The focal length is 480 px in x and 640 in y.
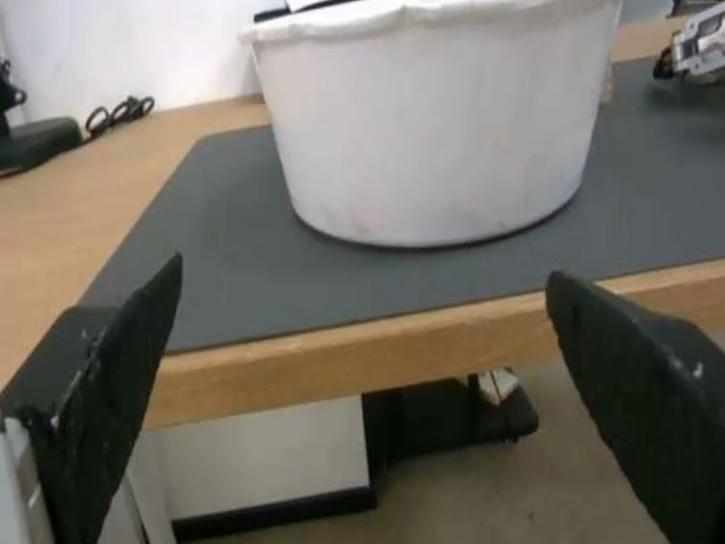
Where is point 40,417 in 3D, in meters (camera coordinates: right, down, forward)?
(-0.053, 0.018, 0.074)

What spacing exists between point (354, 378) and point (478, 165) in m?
0.099

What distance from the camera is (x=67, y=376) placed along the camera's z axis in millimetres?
81

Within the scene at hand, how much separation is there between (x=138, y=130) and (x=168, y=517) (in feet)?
2.399

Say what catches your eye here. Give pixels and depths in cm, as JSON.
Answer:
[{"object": "bowl", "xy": [442, 109], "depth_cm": 22.4}]

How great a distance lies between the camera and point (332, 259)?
27.8cm

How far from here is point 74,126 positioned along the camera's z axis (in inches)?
25.40

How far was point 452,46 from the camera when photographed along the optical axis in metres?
0.211

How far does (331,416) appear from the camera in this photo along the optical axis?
1.067m

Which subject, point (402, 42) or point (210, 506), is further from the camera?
point (210, 506)

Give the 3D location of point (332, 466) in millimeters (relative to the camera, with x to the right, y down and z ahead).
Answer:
(-71, 343, 1106)

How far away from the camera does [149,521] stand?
98.7 cm

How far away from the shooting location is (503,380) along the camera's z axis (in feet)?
4.380

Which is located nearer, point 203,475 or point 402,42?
point 402,42

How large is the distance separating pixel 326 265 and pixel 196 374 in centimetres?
8.7

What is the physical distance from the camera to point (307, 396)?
0.231m

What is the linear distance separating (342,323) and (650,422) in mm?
154

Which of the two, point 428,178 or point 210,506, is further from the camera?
point 210,506
